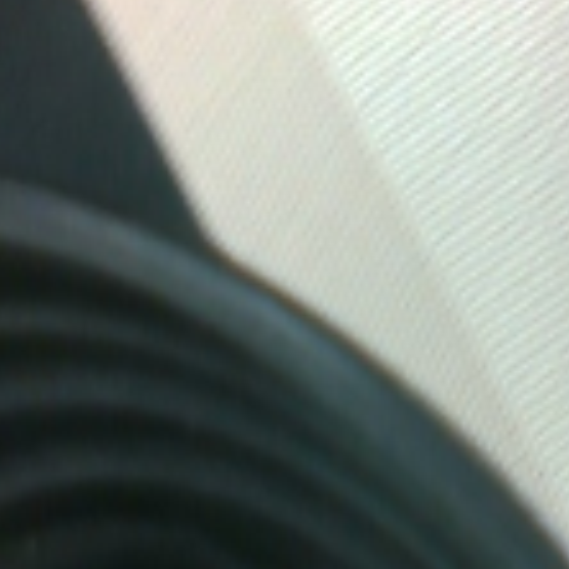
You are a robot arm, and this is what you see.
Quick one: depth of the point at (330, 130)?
Depth: 0.331 metres.
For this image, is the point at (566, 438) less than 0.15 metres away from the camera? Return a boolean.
False
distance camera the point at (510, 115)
Approximately 0.320 metres.
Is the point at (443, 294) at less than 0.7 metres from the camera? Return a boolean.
True
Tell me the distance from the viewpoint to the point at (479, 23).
Roughly 0.323 metres from the viewpoint.
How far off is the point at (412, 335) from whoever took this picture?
About 0.322 metres from the camera.
